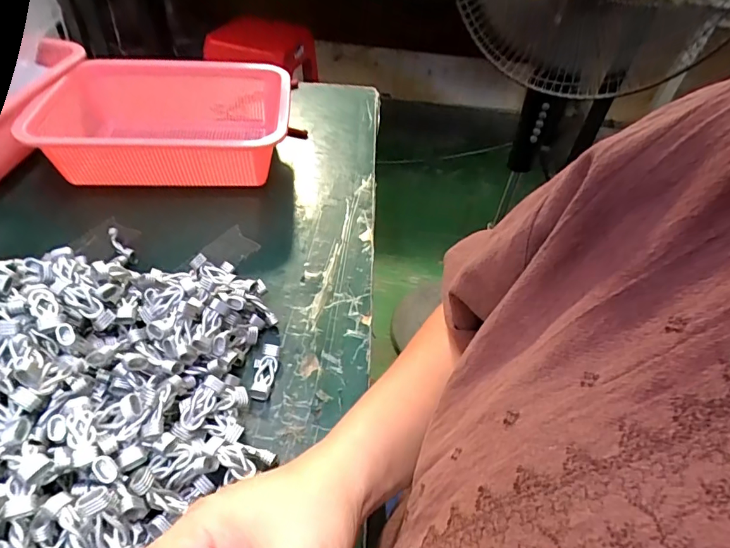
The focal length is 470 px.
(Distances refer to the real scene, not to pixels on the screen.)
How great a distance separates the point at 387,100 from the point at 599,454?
2285mm

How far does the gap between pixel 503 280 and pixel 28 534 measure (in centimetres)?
28.3

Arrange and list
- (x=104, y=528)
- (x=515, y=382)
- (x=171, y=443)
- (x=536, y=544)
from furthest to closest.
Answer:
1. (x=171, y=443)
2. (x=104, y=528)
3. (x=515, y=382)
4. (x=536, y=544)

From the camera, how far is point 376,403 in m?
0.282

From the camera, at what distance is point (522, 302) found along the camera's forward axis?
21.8 centimetres

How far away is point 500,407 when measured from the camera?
19.6cm

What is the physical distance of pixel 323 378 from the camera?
369mm

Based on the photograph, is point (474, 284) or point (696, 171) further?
point (474, 284)

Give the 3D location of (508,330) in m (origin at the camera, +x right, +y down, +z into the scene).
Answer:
(0.068, 0.027, 0.224)

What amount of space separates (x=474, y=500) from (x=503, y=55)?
30.21 inches

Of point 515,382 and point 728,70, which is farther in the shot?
point 728,70

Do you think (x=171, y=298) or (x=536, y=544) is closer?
(x=536, y=544)

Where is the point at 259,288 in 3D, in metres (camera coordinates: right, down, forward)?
(-0.092, 0.013, 0.404)

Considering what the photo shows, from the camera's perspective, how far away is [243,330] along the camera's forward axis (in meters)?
0.370

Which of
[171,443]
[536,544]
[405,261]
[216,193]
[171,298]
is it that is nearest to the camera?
[536,544]

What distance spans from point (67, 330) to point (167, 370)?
0.069 metres

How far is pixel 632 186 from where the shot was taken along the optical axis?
0.186 m

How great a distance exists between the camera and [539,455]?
169mm

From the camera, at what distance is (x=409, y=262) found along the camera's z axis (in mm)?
1561

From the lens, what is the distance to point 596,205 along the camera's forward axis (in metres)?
0.193

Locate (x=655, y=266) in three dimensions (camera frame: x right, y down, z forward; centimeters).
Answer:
(10.6, -0.3, 17.3)

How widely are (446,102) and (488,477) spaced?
2.425 meters

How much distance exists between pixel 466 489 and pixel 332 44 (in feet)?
6.290
